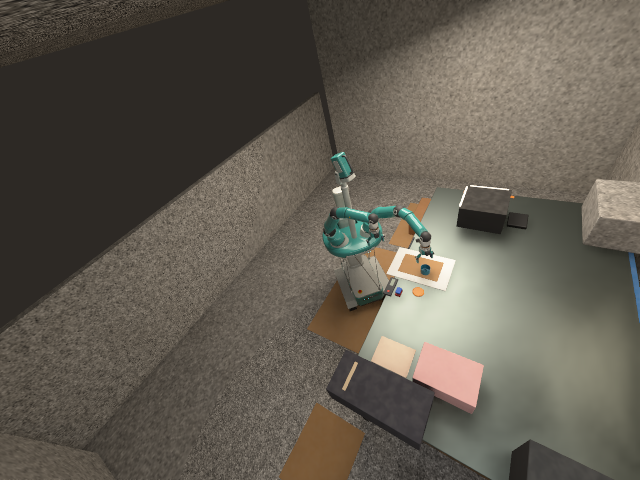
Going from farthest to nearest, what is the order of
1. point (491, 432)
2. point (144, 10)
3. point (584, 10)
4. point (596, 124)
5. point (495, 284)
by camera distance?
point (596, 124) → point (584, 10) → point (495, 284) → point (491, 432) → point (144, 10)

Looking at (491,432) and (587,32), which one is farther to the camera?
(587,32)

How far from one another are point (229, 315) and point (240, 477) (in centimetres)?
151.0

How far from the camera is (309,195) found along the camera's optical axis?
4553 millimetres

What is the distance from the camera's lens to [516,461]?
1130 millimetres

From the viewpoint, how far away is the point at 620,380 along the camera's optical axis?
4.333 feet

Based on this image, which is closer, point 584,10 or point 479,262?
point 479,262

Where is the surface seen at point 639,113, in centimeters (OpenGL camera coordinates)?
(302.5, 119.8, -254.4)

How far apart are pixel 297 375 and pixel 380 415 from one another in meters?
1.331

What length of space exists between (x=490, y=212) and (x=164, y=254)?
294.3 centimetres

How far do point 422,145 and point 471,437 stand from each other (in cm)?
349.4

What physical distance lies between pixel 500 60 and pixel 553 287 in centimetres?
244.4

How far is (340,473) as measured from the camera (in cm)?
191.6

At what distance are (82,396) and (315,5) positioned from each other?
15.775 ft

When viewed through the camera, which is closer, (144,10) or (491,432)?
(144,10)

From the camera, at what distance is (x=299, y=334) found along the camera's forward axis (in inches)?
108.96

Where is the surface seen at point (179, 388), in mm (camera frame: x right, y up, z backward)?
(-1387, -1466, -2652)

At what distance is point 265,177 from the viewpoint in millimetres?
3626

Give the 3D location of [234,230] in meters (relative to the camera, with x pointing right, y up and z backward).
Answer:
(-1.075, 0.119, -3.378)

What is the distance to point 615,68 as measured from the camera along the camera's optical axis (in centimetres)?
242.9

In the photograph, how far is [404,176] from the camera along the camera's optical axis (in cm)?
431.0

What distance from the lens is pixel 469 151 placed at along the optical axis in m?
3.558

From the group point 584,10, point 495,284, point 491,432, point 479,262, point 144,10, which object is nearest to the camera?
point 144,10
